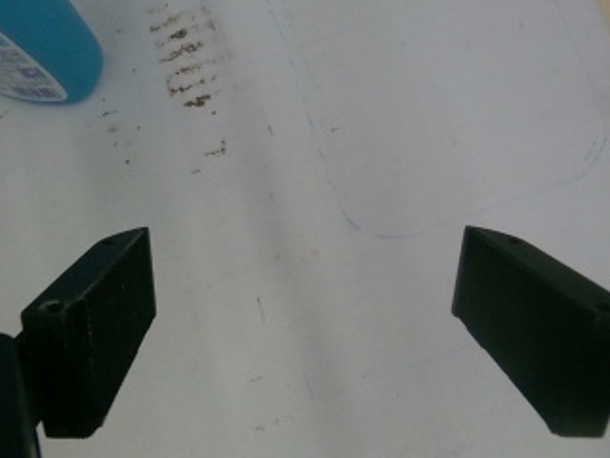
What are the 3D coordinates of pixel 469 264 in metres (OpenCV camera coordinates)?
(0.038, 0.008, 0.099)

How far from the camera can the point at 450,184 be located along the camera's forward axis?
260mm

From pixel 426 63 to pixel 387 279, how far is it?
0.450 feet

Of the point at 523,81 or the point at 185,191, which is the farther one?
the point at 523,81

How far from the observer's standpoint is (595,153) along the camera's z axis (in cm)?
27.4

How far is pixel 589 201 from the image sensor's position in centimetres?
26.9

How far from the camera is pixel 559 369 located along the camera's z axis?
0.075 metres

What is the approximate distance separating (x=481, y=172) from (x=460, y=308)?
0.592ft

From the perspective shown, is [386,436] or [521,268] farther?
[386,436]

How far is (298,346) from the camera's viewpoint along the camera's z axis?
23.9 cm

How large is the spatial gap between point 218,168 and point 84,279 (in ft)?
0.597

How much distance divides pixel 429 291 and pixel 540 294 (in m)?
0.177

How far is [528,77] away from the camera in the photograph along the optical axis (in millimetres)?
274

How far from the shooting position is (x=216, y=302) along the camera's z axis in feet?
0.777

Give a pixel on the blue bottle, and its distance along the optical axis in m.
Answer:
[6,48], 0.175 m

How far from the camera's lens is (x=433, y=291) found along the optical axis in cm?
25.2

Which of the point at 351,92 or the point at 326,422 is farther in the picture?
the point at 351,92

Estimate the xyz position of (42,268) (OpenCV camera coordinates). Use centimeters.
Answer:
(-15.3, 2.3, 22.8)
